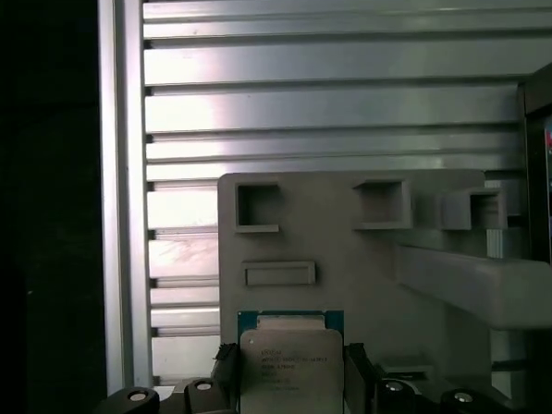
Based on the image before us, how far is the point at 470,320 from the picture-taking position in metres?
0.296

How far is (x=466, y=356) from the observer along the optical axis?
11.58 inches

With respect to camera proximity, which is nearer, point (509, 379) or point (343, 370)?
point (343, 370)

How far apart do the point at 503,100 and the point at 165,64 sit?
11.19 inches

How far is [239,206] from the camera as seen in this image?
26.0 centimetres

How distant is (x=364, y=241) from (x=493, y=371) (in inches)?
6.05

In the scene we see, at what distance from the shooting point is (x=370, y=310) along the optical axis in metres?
0.293

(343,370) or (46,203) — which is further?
(46,203)

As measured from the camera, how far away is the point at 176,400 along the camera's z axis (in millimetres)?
108

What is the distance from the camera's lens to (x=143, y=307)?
0.969 feet

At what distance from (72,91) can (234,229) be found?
111.4 centimetres

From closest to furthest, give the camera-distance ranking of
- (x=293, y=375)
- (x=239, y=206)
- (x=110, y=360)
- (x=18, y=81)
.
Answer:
(x=293, y=375) → (x=239, y=206) → (x=110, y=360) → (x=18, y=81)

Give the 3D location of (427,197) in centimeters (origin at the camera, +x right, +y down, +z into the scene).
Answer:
(12.3, -0.8, 29.9)

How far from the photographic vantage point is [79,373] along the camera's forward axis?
3.627 ft

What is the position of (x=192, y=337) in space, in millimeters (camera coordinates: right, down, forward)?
(-68, 107, 295)

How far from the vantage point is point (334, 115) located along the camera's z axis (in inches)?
12.05

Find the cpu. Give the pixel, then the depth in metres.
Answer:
(287, 363), 0.150 metres

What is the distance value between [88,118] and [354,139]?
3.488 feet
